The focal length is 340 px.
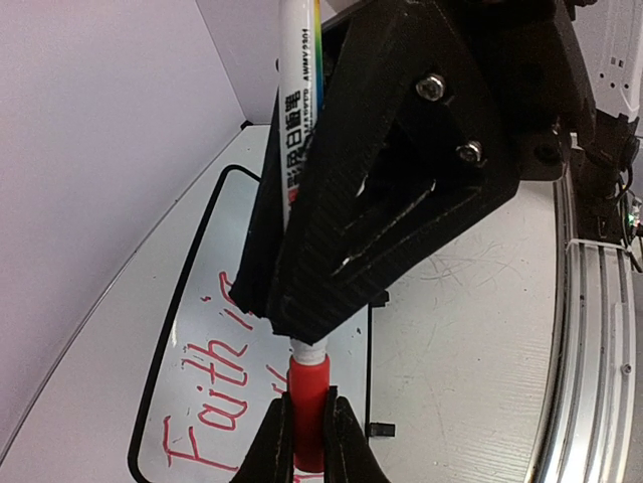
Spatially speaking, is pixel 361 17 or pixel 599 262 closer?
pixel 361 17

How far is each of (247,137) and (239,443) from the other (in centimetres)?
71.5

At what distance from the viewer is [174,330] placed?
21.0 cm

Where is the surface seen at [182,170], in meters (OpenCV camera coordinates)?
(-0.297, -0.147, 0.731)

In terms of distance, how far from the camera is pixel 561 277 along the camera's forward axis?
347mm

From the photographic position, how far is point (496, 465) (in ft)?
0.797

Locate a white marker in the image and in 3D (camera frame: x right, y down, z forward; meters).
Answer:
(299, 91), at (-0.003, -0.029, 0.065)

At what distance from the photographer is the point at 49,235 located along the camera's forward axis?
0.486 m

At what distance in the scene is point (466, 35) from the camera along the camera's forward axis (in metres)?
0.063

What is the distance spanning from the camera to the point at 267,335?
10.28 inches

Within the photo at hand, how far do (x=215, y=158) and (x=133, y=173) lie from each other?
22.0 centimetres

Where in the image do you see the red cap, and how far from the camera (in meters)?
(308, 386), 0.079 meters

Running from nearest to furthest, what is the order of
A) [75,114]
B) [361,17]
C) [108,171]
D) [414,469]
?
[361,17]
[414,469]
[75,114]
[108,171]

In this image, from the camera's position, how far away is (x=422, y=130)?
2.95 inches

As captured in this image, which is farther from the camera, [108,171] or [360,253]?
[108,171]

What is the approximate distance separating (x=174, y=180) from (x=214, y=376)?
23.64 inches

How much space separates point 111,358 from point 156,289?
14.2 centimetres

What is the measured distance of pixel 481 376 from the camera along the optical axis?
12.16 inches

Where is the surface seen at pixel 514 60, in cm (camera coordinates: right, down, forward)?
(4.8, -4.1, 6.4)
